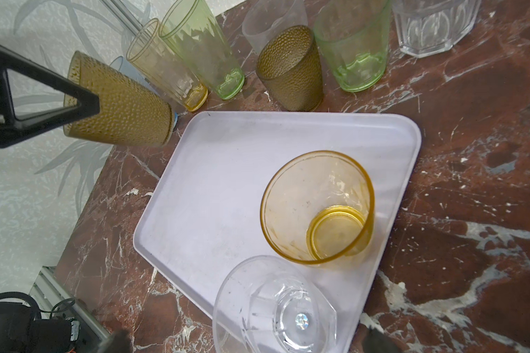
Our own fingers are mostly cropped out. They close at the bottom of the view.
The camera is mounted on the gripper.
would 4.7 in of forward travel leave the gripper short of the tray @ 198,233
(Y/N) Y
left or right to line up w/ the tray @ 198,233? Left
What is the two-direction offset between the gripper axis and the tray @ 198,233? Left 2.9 in, then down 4.2 in
